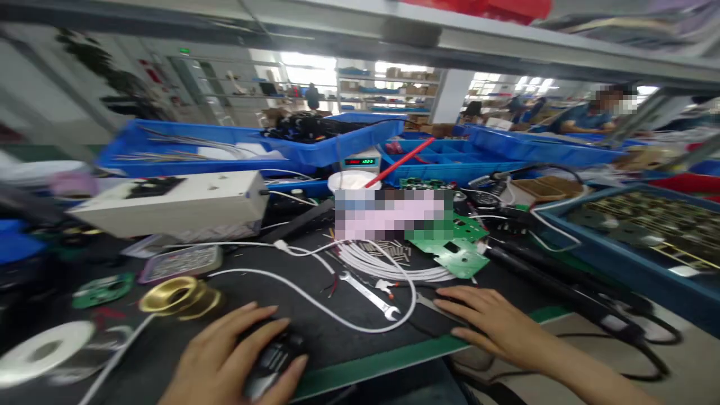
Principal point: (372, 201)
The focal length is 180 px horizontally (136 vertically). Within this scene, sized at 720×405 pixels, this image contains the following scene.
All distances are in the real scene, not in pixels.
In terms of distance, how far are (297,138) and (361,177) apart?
244mm

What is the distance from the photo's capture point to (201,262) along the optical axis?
308 millimetres

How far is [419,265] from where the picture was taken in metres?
0.34

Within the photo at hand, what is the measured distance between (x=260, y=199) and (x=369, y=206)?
290 mm

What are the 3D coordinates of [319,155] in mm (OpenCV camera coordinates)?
(-129, -149, 424)

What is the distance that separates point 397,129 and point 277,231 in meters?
0.54

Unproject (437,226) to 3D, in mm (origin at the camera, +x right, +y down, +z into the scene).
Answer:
(130, 67, 351)

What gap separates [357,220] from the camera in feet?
1.23

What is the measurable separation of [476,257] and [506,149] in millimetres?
528

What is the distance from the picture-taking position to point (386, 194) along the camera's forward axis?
0.53m

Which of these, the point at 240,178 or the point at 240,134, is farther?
the point at 240,134

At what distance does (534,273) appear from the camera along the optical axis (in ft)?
1.02

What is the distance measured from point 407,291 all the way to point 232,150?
2.393ft

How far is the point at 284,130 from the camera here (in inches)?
18.90

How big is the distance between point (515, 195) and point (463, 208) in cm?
16.0

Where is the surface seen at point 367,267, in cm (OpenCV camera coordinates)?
(-1.0, 16.0, 32.2)

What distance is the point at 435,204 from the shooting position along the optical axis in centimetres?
35.7

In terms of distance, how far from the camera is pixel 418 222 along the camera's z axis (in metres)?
0.35

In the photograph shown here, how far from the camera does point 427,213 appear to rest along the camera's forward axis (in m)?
0.35

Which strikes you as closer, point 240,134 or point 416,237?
point 416,237
